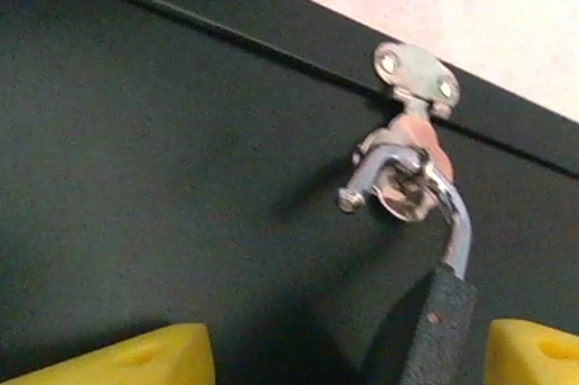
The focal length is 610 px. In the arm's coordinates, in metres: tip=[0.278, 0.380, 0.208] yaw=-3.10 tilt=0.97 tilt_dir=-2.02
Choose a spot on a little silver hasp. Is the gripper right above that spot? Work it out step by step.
Little silver hasp: pixel (414, 78)
Where the gripper would land: (346, 355)
Gap right in the image ≈ 0.026 m
Gap up in the image ≈ 0.058 m
Image right, in the arm's axes = (cos(yaw), sin(yaw)) = (cos(-3.10), sin(-3.10)) = (-0.999, -0.042)
Image up, in the arm's axes = (-sin(yaw), cos(yaw)) = (0.042, -0.999)
Move = gap right × image right + gap up × image up = 0.026 × (-0.999, -0.042) + 0.058 × (0.042, -0.999) = (-0.024, -0.059) m
Target = tip + move = (0.278, 0.380) + (-0.024, -0.059) = (0.254, 0.321) m
Distance to move = √((-0.024)² + (-0.059)²) = 0.064 m
Lined up (within 0.02 m)? 0.064 ≥ 0.02, so no
